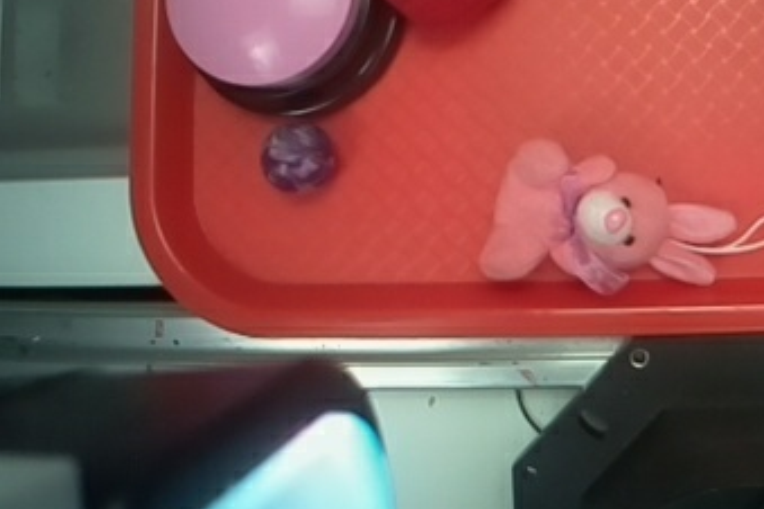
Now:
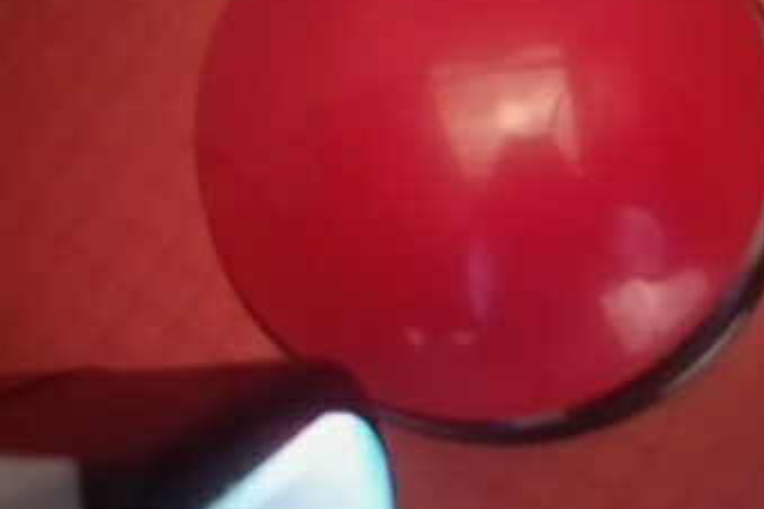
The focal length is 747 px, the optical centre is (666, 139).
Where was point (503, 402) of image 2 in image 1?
out of view
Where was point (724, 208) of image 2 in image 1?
out of view
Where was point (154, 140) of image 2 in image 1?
out of view
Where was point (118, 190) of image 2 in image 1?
out of view
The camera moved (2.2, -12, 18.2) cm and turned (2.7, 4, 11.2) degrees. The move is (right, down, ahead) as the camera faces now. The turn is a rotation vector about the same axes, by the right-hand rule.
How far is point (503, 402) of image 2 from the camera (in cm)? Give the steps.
In image 1: out of view, so can't triangulate
Depth ≈ 8.3 cm
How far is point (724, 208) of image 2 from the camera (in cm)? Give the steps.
In image 1: out of view, so can't triangulate
Depth ≈ 8.7 cm
